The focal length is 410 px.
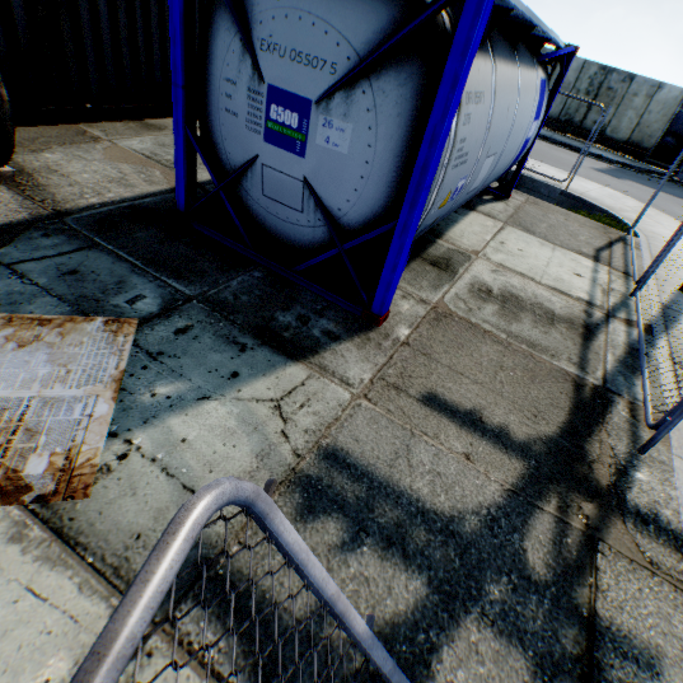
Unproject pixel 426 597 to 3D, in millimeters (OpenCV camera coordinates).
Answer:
(506, 1486, 2404)

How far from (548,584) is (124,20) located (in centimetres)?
930

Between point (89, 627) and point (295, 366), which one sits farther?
point (295, 366)

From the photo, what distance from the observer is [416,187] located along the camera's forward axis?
11.1 feet

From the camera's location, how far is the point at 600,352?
190 inches

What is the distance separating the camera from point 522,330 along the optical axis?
4.86 meters

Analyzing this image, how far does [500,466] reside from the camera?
10.6 ft

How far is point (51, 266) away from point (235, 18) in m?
2.82

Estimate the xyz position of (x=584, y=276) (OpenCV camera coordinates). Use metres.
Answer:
(4.11, -1.10, 6.57)

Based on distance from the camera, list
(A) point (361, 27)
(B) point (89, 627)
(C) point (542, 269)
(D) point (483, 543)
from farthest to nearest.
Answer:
(C) point (542, 269)
(A) point (361, 27)
(D) point (483, 543)
(B) point (89, 627)

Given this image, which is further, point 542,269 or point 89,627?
point 542,269

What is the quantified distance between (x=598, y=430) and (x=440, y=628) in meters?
2.52

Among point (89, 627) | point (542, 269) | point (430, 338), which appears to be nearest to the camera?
point (89, 627)

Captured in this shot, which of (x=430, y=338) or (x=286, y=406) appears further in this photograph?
(x=430, y=338)

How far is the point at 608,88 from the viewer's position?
1928cm

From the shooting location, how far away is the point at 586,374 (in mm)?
4424

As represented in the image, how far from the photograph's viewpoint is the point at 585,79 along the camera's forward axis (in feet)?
64.3

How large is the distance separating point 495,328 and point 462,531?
105 inches

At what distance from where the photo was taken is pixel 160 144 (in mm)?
6993

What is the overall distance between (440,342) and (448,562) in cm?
226

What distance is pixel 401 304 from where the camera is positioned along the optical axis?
4.73 m

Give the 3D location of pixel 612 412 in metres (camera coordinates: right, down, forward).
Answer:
(2.77, 0.72, 4.01)

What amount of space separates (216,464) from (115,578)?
771 millimetres
